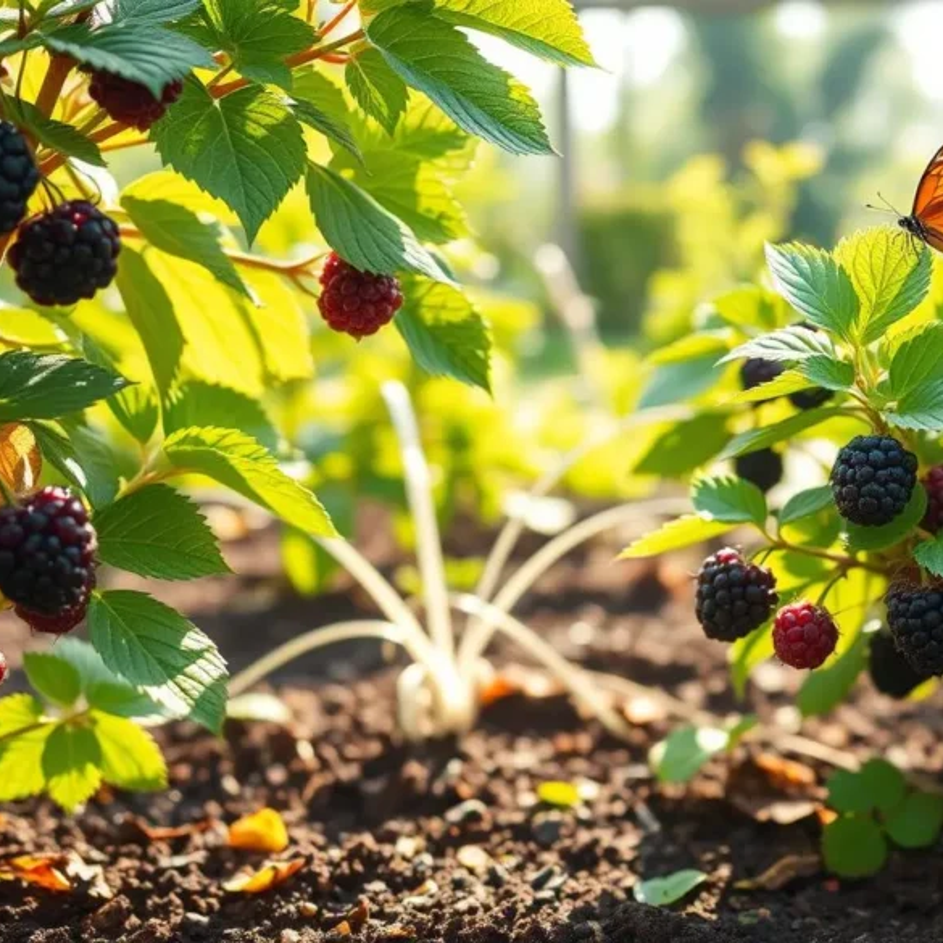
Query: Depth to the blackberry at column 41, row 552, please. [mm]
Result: Depth: 423 millimetres.
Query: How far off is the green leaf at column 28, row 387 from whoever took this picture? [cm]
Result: Depth: 43.8 centimetres.
